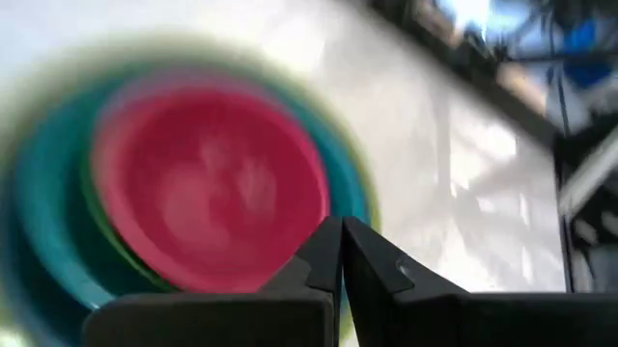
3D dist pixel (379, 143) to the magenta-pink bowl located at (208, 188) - 178 millimetres.
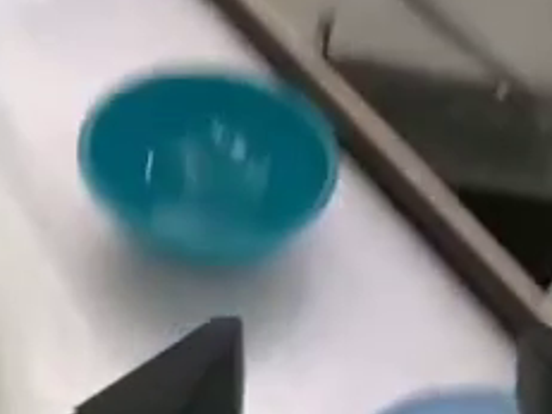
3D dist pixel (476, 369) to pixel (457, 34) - 2089 millimetres.
